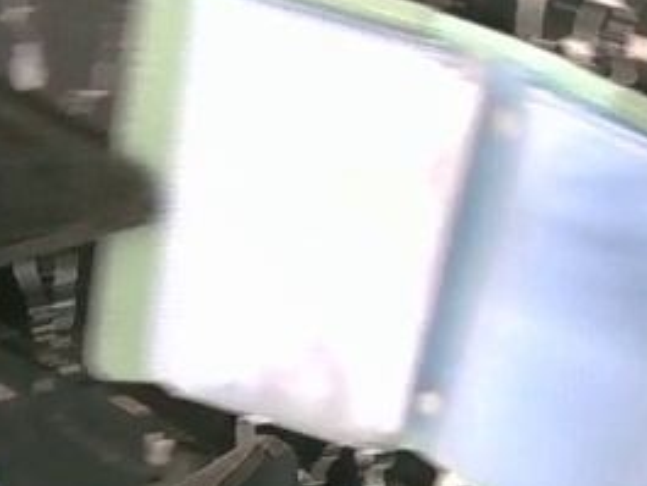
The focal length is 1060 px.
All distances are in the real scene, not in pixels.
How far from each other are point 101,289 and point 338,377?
57 mm

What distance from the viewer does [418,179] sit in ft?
0.740

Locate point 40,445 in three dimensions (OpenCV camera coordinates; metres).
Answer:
(-0.092, 0.069, 0.375)

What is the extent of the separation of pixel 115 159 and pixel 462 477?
10.5cm

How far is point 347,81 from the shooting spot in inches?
8.86

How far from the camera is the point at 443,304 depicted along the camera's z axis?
0.232 m

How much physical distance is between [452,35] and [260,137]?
46 millimetres

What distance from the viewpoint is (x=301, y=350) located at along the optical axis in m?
0.245

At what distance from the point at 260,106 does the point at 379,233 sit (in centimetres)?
3.6

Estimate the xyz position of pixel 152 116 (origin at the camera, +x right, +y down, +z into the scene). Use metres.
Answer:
(-0.035, -0.027, 0.241)

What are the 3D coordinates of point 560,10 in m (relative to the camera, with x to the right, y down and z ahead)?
(0.048, -0.047, 0.212)

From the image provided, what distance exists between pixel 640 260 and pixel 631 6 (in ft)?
0.162

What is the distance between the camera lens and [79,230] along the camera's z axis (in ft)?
0.772

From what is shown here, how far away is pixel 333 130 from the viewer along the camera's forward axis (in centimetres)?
22.9

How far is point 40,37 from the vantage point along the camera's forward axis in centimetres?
32.1

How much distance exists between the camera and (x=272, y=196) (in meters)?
0.237

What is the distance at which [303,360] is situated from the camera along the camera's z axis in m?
0.246
